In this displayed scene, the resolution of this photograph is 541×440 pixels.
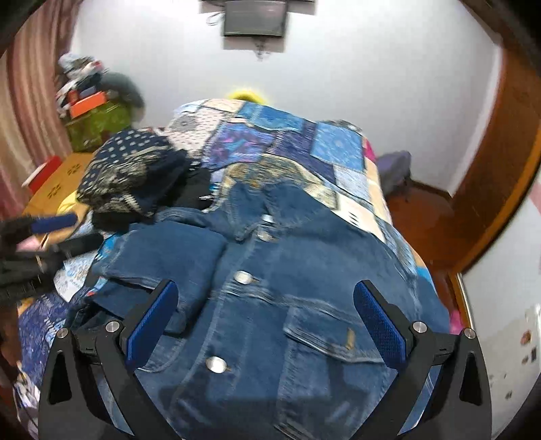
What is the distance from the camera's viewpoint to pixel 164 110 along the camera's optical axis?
1348 mm

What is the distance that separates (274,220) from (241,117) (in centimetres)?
50.6

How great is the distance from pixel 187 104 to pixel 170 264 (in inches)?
25.04

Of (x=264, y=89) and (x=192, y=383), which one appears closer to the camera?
(x=192, y=383)

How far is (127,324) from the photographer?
65 millimetres

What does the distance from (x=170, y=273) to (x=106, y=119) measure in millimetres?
1540

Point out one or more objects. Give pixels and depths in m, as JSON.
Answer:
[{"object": "sleeve", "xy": [162, 250], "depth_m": 0.291}, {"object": "bed", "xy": [355, 176], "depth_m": 0.616}, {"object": "denim jacket", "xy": [304, 288], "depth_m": 0.219}]

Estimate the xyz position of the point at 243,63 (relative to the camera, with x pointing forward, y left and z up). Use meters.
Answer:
(1.081, 0.136, 1.071)

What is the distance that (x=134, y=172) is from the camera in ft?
0.971

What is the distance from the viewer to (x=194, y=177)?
0.447 m

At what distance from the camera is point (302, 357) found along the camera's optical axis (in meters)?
0.158

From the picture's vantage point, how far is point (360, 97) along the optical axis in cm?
115.3

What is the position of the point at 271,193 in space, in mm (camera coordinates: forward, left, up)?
(335, -12, 51)

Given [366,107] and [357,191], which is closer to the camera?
[357,191]

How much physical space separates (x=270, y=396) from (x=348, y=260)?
0.670ft

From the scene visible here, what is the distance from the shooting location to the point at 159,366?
0.510ft

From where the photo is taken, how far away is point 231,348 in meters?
0.173

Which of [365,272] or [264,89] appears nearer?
[365,272]
